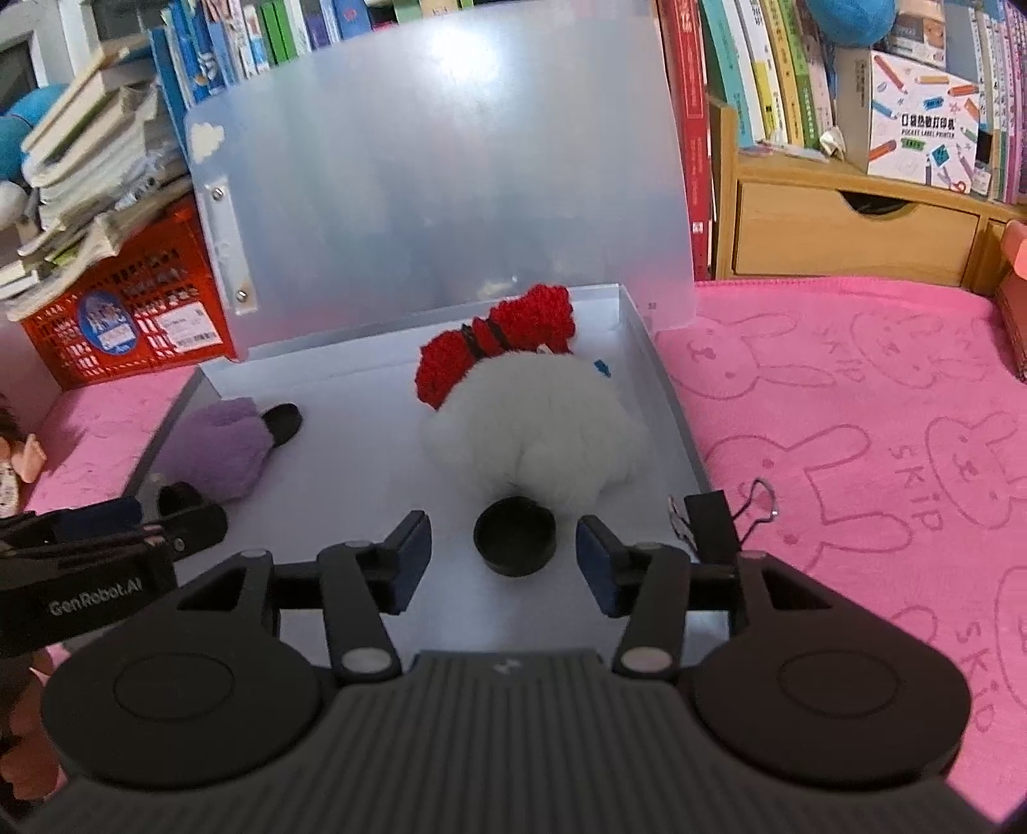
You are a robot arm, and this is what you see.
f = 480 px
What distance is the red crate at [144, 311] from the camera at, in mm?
Somewhere near 334 mm.
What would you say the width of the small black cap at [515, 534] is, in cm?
I'd put it at 3 cm.
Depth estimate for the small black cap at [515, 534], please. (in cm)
Looks like 19 cm.
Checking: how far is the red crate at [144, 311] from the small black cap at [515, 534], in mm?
About 387 mm, straight-line.
